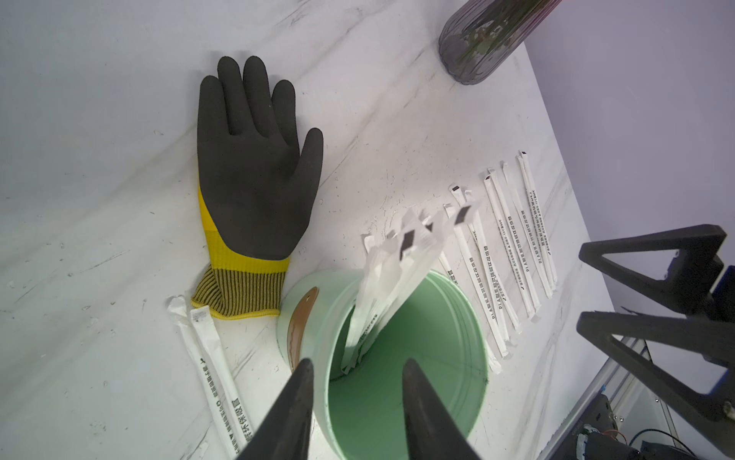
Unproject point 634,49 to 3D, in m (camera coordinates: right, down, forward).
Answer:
(0.484, -0.294, 0.457)

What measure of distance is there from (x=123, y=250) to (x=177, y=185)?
6.5 cm

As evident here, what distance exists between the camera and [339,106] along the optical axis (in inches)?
12.67

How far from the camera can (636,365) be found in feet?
0.496

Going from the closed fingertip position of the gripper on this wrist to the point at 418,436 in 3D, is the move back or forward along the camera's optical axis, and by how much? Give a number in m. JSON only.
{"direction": "back", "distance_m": 0.020}

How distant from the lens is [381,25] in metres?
0.373

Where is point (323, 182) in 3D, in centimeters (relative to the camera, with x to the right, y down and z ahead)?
(-4.4, -4.7, 29.8)

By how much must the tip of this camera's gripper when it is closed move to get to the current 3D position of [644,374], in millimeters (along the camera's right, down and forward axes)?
(164, 30, 54)

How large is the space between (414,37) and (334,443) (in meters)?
0.468

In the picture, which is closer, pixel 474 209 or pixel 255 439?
pixel 255 439

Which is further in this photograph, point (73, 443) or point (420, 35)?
point (420, 35)

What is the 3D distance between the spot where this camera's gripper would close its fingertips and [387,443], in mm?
99

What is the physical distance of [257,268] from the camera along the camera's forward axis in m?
0.243

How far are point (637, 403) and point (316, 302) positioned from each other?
2.415 feet

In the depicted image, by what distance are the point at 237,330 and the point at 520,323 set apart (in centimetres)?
40.2

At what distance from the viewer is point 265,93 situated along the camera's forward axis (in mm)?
265

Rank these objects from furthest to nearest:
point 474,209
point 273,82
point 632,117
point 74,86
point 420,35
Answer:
point 632,117 → point 420,35 → point 474,209 → point 273,82 → point 74,86

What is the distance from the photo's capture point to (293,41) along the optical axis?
308 millimetres

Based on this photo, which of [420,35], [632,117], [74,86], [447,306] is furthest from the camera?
[632,117]

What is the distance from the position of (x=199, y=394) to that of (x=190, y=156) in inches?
7.81

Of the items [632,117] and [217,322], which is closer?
[217,322]

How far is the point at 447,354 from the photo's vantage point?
0.624ft

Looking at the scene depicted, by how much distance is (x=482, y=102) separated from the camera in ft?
1.471

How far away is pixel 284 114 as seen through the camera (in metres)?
0.275

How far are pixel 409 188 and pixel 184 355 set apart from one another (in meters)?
0.294

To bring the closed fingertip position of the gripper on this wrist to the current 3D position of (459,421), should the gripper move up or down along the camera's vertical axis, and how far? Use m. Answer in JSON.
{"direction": "down", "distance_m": 0.060}

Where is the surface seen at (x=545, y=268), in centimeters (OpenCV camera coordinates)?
(32.4, 6.8, 45.3)
